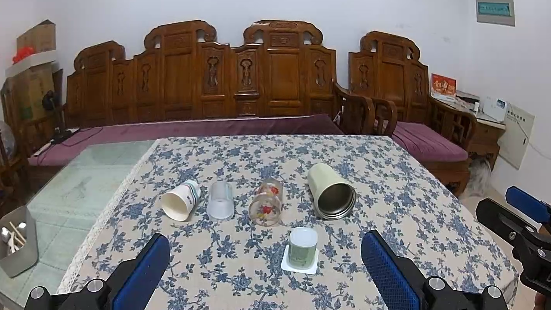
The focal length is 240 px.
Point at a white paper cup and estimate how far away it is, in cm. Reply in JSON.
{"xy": [179, 201], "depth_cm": 47.7}
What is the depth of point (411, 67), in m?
1.454
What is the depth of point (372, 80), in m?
1.496
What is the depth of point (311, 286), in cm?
35.6
